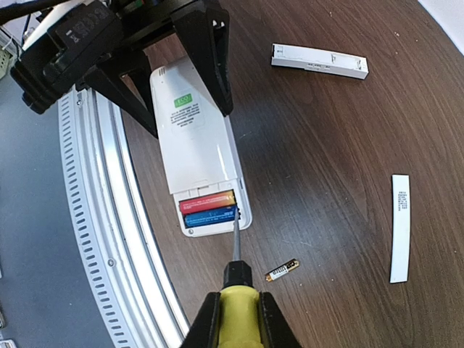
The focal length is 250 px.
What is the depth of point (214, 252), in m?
0.297
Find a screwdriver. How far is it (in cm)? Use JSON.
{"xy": [235, 277], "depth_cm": 9.9}
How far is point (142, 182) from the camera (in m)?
0.325
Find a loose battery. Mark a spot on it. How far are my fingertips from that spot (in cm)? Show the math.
Where the fingertips would meet: pixel (239, 304), depth ≈ 9.2 cm
Loose battery: pixel (281, 270), depth ≈ 27.9 cm
Forward = object depth − fingertip depth = 27.9 − 9.2 = 18.7 cm
Right of the fingertips ≈ 5.4 cm
Down from the fingertips ≈ 6.4 cm
Straight-line distance = √(forward² + right² + down²) = √(18.7² + 5.4² + 6.4²) = 20.5 cm
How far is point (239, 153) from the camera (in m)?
0.324
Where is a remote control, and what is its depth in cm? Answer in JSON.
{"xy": [194, 138], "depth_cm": 17.0}
